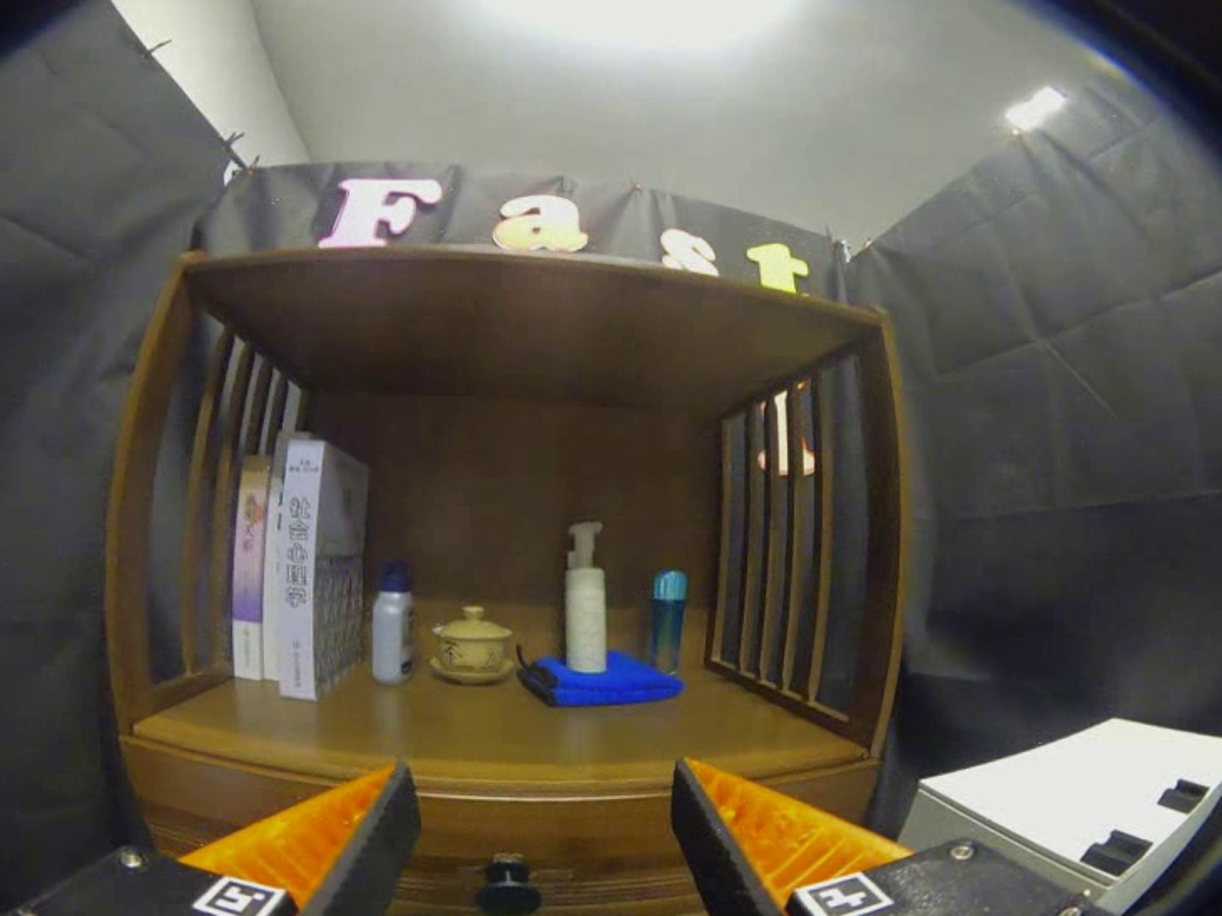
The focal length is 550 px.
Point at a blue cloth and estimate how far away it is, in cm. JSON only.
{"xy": [621, 686], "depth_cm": 49.4}
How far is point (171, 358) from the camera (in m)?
0.311
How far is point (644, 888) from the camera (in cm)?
28.4
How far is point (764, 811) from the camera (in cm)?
10.9
